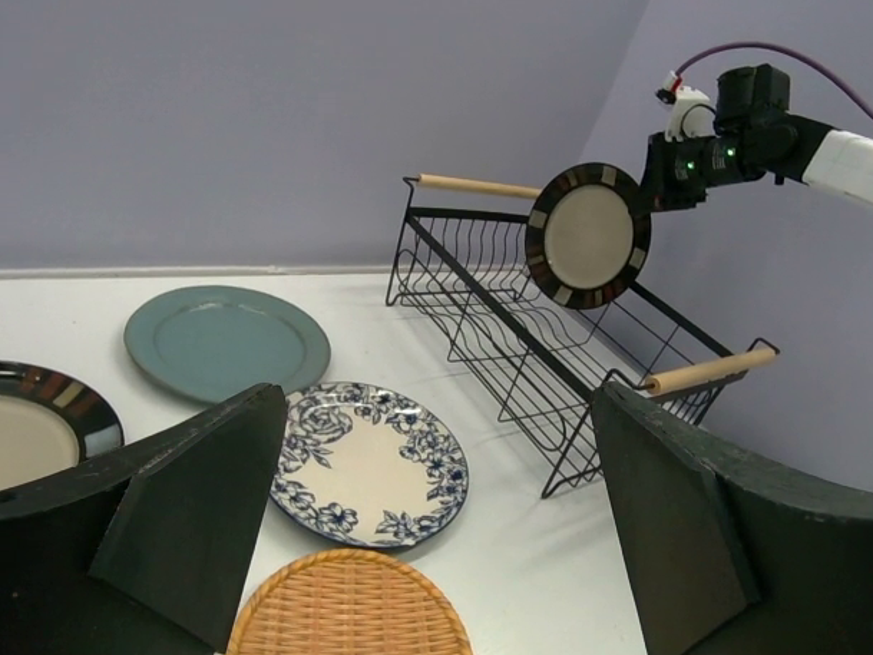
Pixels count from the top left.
Operator: Is the woven plate at (349, 606) located right or left of the gripper in the camera view?
Robot: left
Operator: Picture-wise, does getting the floral plate at (371, 475) to the woven plate at (349, 606) require moving it down or up?
Robot: down
Operator: Which sideways direction, as seen in the image, moves the gripper away from the floral plate at (371, 475)?
Robot: right
